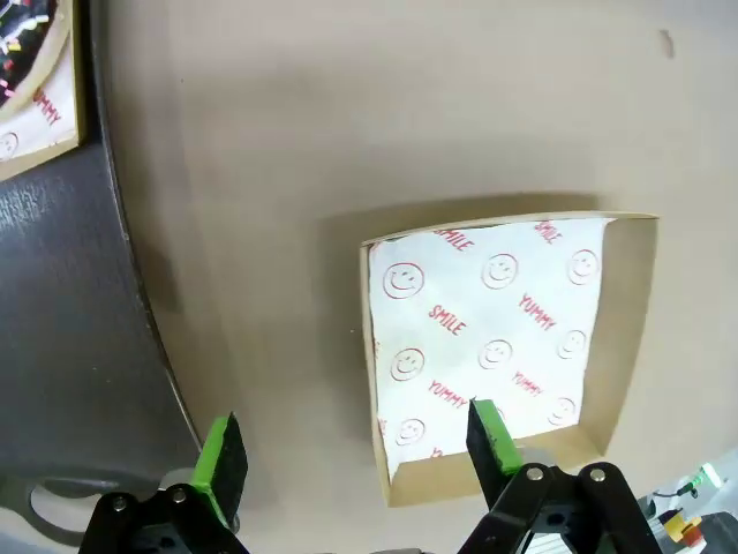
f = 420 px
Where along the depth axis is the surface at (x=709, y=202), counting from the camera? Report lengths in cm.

19 cm

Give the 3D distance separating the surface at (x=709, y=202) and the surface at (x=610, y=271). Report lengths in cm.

10 cm

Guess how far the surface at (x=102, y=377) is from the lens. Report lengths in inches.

7 in

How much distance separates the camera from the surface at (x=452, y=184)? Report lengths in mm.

170 mm

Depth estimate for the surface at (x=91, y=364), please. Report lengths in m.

0.18 m

